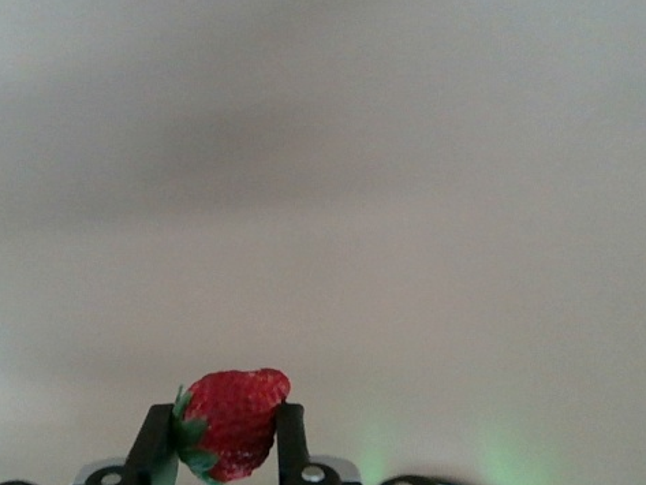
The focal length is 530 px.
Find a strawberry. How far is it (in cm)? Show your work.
Pixel: (224, 416)
Edge pixels: (205, 481), (240, 372)
Span in the image = √((240 - 205)² + (481 - 372)²) = 114 px
Physical span ≈ 3.1 cm
Distance from the camera = focal length · physical span / span in the image = 530 · 3.1 / 114 = 14.4 cm
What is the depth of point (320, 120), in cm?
36.5
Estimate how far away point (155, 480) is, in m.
0.127
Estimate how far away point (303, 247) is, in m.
0.436
